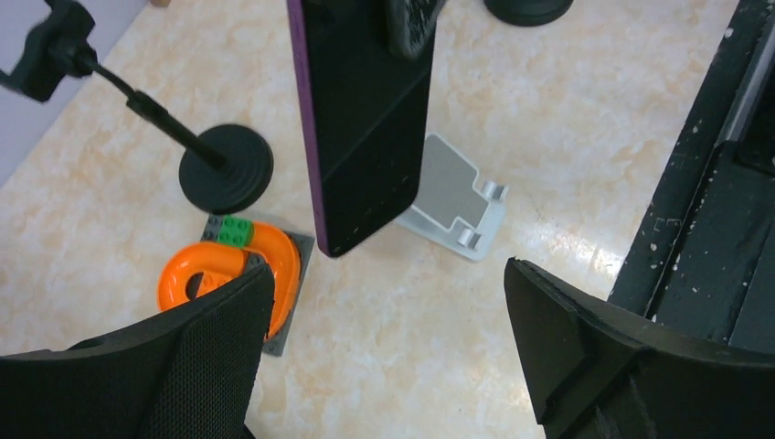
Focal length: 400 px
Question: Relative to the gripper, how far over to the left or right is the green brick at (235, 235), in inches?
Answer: 6.6 to the left

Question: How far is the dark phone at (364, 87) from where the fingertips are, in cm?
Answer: 7.2

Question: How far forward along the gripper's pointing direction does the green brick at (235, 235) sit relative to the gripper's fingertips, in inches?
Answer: 6.8

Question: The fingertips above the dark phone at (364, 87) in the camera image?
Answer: no

